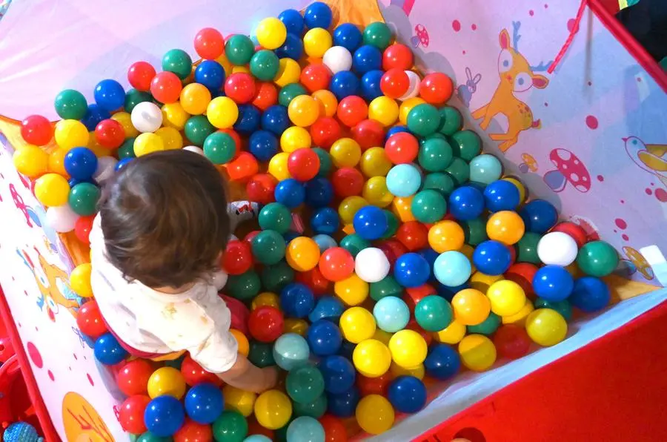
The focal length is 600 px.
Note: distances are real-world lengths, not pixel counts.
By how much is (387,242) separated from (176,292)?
56cm

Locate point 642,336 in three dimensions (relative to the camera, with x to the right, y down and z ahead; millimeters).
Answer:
(646, 240, 1252)

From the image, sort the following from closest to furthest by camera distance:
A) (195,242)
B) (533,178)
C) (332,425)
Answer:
(195,242) → (332,425) → (533,178)

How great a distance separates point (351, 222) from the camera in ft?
4.25

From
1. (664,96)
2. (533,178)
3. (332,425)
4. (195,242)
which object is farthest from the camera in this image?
(533,178)

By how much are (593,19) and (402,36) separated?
594 mm

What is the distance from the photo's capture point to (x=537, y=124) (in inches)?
46.2

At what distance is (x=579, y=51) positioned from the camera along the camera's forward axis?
3.23ft

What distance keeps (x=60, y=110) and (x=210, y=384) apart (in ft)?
2.31

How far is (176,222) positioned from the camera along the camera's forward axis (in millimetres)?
708

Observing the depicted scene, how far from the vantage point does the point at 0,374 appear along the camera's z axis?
4.02ft

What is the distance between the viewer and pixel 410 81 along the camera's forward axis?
1367mm

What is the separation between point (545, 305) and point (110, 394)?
2.72 feet

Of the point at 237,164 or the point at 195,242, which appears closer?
the point at 195,242

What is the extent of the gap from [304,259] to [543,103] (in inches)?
21.3

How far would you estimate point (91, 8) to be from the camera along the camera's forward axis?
1276mm

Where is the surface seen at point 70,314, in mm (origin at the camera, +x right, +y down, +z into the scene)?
(-490, 175, 1118)

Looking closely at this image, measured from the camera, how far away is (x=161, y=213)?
2.29ft

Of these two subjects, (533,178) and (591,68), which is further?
(533,178)

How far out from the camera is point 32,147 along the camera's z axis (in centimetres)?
127

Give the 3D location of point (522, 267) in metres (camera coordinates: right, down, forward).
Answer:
(0.38, 0.09, 1.21)

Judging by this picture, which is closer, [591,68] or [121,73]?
[591,68]

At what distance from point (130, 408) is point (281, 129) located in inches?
26.4
